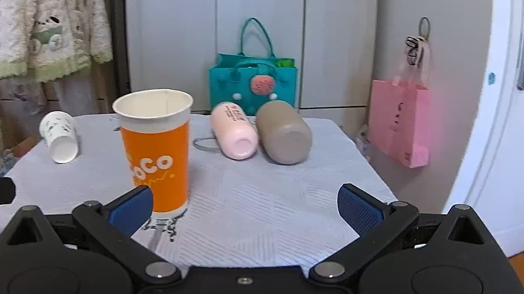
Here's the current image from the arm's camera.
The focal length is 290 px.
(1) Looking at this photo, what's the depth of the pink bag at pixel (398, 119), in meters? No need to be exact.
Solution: Approximately 0.89 m.
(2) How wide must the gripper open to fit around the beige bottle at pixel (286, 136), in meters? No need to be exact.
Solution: Approximately 0.07 m.
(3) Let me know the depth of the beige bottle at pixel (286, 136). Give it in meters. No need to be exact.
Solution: Approximately 0.42 m.
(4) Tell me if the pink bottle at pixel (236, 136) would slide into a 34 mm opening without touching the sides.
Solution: No.
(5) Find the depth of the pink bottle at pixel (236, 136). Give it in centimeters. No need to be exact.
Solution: Approximately 43 cm.
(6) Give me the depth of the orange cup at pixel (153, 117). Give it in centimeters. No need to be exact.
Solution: Approximately 25 cm.
